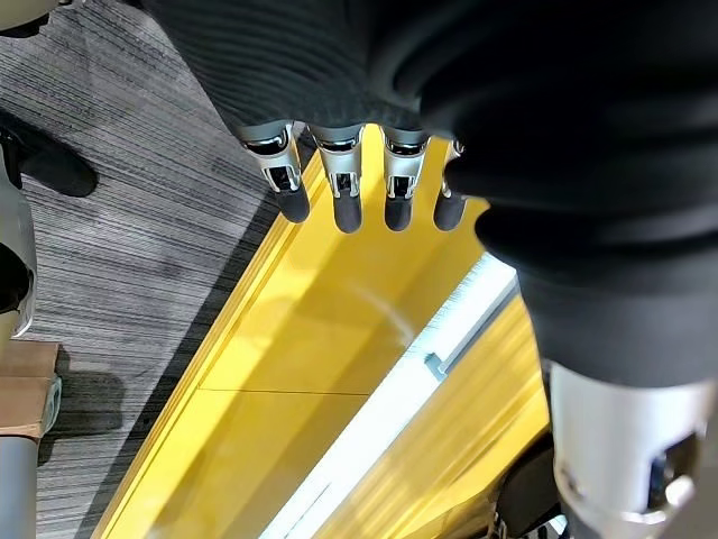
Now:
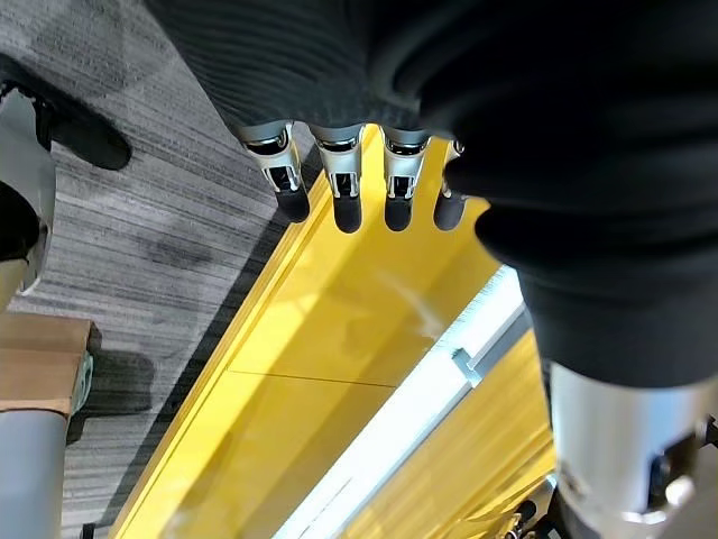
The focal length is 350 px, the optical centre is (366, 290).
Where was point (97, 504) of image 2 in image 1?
[68, 525]
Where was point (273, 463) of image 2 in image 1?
[247, 475]
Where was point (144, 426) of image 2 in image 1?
[115, 444]
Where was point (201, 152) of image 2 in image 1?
[169, 176]
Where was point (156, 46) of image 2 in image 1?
[122, 78]
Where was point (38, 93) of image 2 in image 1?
[3, 127]
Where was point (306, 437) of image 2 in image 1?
[280, 448]
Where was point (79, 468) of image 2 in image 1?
[49, 490]
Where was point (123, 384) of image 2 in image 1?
[93, 404]
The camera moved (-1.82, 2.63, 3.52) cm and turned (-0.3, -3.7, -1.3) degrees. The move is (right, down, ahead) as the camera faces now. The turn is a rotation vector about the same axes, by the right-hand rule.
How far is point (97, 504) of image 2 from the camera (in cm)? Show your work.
Match in image 1: (68, 525)
Lens distortion: small
Corrected for the turn = (68, 525) rotated by (0.3, 3.7, 1.3) degrees = (101, 504)
Parallax in x = 101 - 97 = 4 px, too small to triangulate
Depth: about 89.2 cm
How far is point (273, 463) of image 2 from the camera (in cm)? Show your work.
Match in image 1: (247, 475)
Lens distortion: small
Corrected for the turn = (247, 475) rotated by (0.3, 3.7, 1.3) degrees = (268, 467)
Parallax in x = 268 - 273 = -5 px, too small to triangulate
Depth: about 77.3 cm
